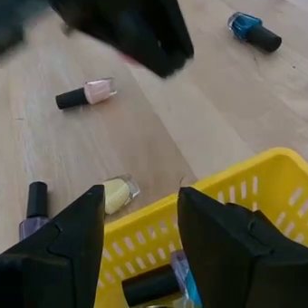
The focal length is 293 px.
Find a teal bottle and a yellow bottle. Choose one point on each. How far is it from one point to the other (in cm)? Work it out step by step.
Teal bottle: at (253, 32), depth ≈ 28.3 cm
Yellow bottle: at (119, 192), depth ≈ 21.3 cm
Offset in the image plane ≈ 19.6 cm
Depth offset = 28.3 − 21.3 = 7.0 cm
Straight-line distance = √(offset in the image plane² + depth offset²) = √(19.6² + 7.0²) = 20.8 cm
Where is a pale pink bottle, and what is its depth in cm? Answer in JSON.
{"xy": [87, 94], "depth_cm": 29.1}
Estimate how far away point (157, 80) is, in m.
0.295
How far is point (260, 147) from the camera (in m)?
0.218
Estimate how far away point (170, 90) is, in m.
0.281
